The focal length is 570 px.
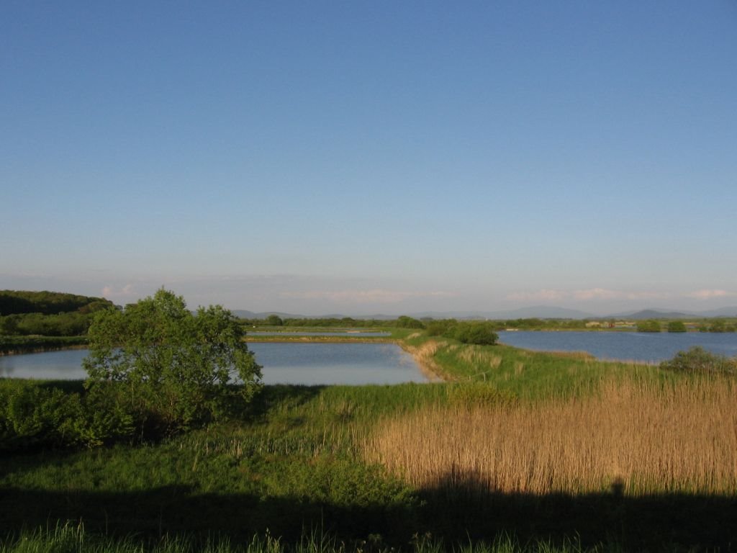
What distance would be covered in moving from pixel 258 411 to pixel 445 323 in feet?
141

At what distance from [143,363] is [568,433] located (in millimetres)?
8895

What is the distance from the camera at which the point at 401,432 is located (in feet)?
31.2

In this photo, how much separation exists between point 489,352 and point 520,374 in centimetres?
766

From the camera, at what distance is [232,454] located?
1066 centimetres

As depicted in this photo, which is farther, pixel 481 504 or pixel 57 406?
pixel 57 406

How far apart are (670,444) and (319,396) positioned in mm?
9908

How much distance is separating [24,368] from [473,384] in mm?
22205

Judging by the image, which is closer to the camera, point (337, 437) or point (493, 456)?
point (493, 456)

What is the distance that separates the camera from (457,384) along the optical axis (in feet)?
55.6

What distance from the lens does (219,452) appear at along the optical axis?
1102 centimetres

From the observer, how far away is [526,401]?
12609mm

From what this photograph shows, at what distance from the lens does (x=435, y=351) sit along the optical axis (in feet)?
118

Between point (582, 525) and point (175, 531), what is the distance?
5.05m

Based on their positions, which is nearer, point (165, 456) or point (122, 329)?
point (165, 456)

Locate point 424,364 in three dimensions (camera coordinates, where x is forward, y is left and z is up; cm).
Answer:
(3312, -329, -513)

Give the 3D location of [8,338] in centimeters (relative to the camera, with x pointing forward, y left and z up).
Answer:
(3884, 2459, -425)

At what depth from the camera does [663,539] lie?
6742mm

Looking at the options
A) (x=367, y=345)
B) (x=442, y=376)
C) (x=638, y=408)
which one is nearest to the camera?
(x=638, y=408)

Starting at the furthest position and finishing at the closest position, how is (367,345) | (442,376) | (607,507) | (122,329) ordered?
(367,345) > (442,376) > (122,329) > (607,507)

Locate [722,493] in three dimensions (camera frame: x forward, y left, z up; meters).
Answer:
(8.29, -5.16, -3.16)

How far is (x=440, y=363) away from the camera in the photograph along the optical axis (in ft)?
104

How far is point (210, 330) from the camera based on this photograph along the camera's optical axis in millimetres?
13117
